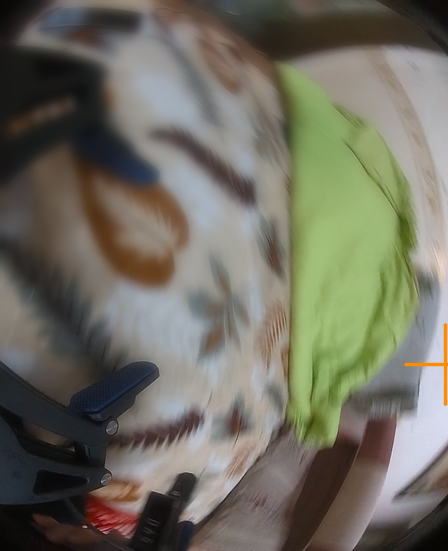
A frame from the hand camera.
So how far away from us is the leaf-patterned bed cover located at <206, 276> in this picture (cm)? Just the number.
29.7

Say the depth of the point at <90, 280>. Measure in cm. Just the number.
17.2

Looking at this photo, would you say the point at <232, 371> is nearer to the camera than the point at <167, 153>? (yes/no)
no

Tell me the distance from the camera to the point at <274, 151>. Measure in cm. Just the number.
44.3

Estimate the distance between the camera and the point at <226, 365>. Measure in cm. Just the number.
34.0

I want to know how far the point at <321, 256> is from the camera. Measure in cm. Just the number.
51.2

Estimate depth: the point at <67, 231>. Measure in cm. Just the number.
15.3

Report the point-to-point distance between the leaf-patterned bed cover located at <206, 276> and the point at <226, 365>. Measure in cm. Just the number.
16.2

